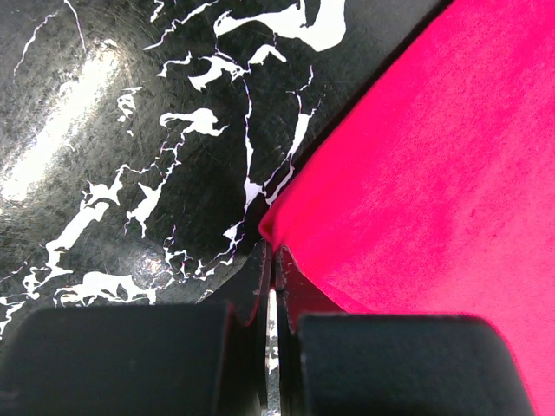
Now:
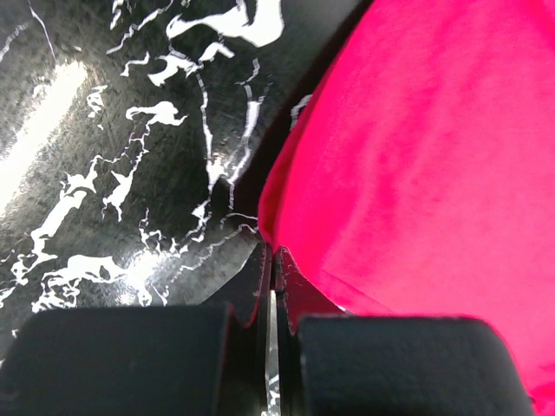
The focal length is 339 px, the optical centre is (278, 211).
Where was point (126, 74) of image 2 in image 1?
[163, 74]
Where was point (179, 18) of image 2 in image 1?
[228, 14]
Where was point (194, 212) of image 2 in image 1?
[226, 233]
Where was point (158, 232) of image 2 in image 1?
[183, 252]
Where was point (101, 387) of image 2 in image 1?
on the gripper
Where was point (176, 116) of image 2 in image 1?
[215, 126]
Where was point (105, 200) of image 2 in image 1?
[129, 214]
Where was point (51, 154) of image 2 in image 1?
[74, 160]
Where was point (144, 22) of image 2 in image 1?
[189, 16]
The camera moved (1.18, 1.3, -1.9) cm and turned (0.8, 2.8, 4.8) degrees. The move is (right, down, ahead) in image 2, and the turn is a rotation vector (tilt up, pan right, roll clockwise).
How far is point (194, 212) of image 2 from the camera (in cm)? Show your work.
In image 1: (226, 233)
Lens distortion: small
With the camera's turn undone = (226, 233) rotated by (-0.8, -2.8, -4.8) degrees = (211, 243)
Parallax in y = 243 − 212 = 31 px
Pixels from centre = 243 − 211 = 32 px
Depth = (focal length × move down − pixels from centre × move ahead) / parallax = (339 × 1.3 − 32 × (-1.9)) / 31 = (440.7 − (-60.8)) / 31 = 501.5 / 31 = 16.2 cm
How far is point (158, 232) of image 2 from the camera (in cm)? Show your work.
In image 1: (183, 252)
Lens distortion: small
With the camera's turn undone = (183, 252) rotated by (-0.8, -2.8, -4.8) degrees = (169, 266)
Parallax in y = 266 − 232 = 34 px
Pixels from centre = 266 − 211 = 55 px
Depth = (focal length × move down − pixels from centre × move ahead) / parallax = (339 × 1.3 − 55 × (-1.9)) / 34 = (440.7 − (-104.5)) / 34 = 545.2 / 34 = 16.0 cm
